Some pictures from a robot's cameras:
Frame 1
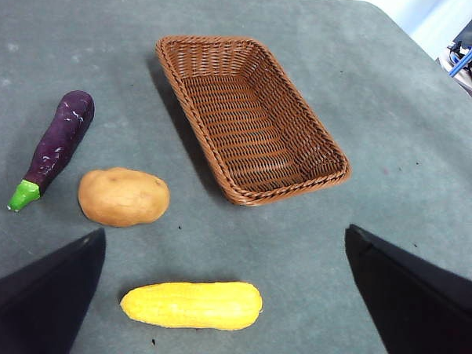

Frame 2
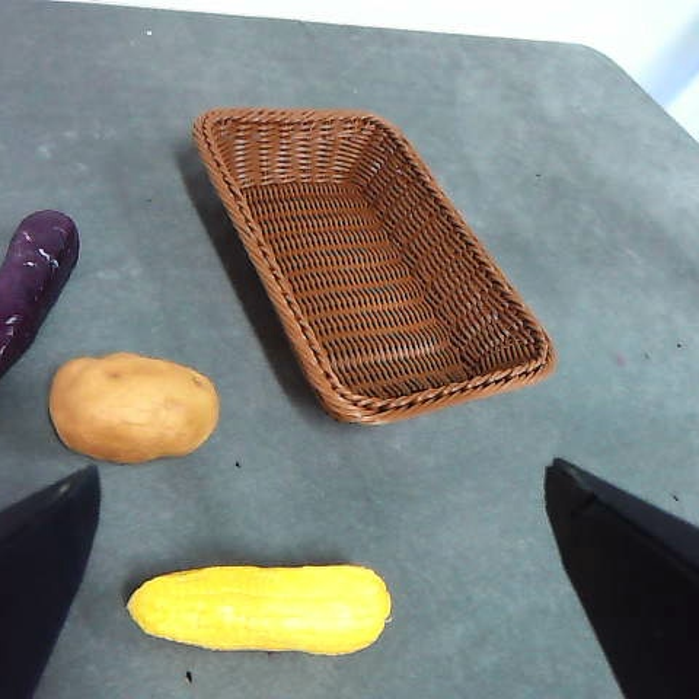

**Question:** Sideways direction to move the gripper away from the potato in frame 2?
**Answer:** right

